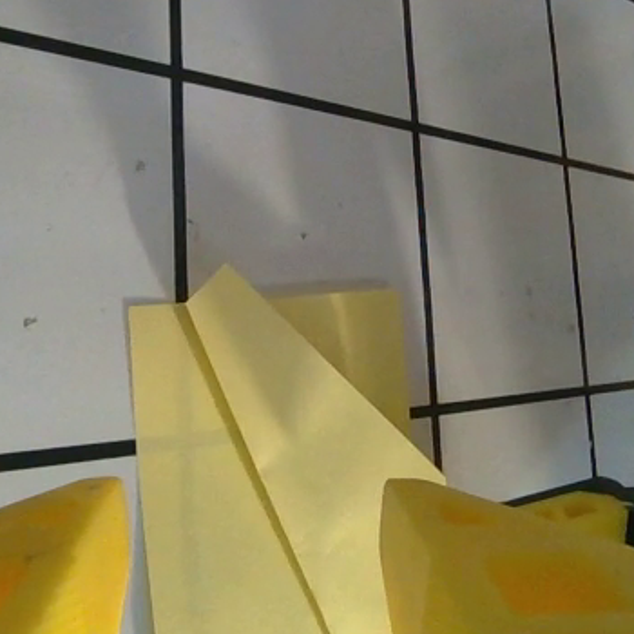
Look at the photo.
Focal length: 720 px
L/R offset from the jaws to the paper plane at pixel (281, 432) (centimetres)	1 right
the paper plane at pixel (281, 432) forward distance from tips along the tool axis (centimetres)	9
